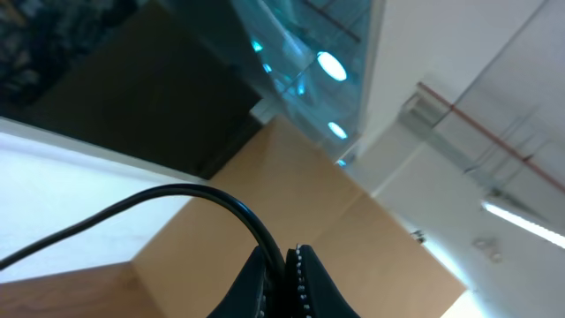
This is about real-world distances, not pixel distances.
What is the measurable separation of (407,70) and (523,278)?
2.846m

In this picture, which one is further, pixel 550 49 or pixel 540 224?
pixel 540 224

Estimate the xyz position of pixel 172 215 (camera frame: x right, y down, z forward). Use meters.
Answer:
(-0.402, 0.203, 1.024)

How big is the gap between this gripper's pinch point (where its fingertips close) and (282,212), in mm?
879

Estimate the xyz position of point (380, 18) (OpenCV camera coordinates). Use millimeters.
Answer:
(364, -535, 1079)

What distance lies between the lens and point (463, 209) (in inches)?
130.06

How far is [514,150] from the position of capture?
2.651 meters

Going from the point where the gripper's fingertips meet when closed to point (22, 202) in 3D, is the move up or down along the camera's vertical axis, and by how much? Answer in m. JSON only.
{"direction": "down", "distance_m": 0.048}

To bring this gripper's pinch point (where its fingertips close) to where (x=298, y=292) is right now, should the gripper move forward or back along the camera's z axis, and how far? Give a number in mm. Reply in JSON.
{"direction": "back", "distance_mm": 24}

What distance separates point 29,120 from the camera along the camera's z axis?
50.6 centimetres

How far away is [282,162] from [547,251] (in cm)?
369.3

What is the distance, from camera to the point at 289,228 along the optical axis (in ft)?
3.111

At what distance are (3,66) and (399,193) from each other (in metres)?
3.558

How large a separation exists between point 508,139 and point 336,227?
8.532ft

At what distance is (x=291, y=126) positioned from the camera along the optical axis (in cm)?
101.7

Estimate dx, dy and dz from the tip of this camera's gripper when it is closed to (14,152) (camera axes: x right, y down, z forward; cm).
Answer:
(-44.2, -4.5, 37.0)

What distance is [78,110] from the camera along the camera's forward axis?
1.865ft

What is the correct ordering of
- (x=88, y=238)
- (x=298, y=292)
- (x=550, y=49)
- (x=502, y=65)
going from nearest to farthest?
(x=298, y=292), (x=88, y=238), (x=550, y=49), (x=502, y=65)

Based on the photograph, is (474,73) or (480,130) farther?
(480,130)

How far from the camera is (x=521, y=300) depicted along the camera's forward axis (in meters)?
3.095

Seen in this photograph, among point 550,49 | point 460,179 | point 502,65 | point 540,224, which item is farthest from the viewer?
point 460,179

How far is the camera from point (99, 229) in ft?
2.517

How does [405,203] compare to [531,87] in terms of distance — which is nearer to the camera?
[531,87]

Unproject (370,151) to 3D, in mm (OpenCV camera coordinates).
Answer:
(1062, -97, 3565)

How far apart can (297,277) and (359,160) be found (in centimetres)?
361.4

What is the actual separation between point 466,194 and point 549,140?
3.656 feet

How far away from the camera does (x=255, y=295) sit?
0.063m
